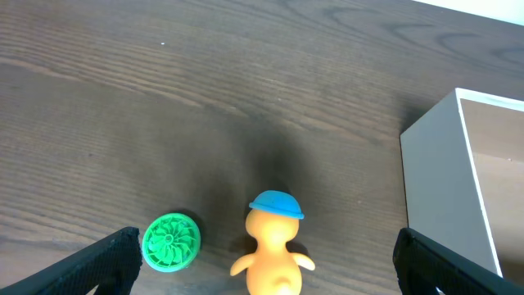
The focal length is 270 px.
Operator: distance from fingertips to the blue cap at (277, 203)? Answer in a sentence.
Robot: That's about 15.5 centimeters.
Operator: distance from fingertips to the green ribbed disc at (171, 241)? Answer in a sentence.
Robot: That's about 17.7 centimeters.
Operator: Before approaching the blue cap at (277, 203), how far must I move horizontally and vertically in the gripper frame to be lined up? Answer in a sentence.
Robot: Move 1.3 centimeters to the right and 8.4 centimeters down.
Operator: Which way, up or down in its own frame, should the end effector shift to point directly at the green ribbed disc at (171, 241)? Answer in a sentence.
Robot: Go down.
